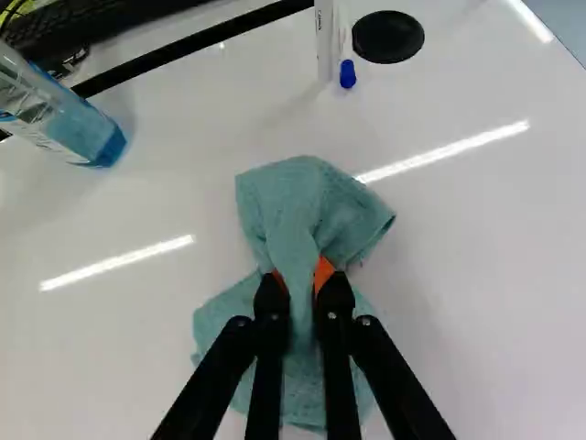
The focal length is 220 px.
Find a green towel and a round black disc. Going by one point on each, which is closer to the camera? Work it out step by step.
Green towel: at (302, 206), depth ≈ 14.2 cm
Round black disc: at (389, 38), depth ≈ 26.4 cm
Depths: 14.2 < 26.4
Closer to the camera: green towel
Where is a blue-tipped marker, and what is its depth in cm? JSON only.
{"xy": [347, 74], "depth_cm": 24.7}
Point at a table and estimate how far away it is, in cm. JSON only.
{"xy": [120, 358], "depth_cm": 21.1}
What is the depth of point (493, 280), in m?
0.192
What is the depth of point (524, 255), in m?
0.193
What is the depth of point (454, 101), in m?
0.238
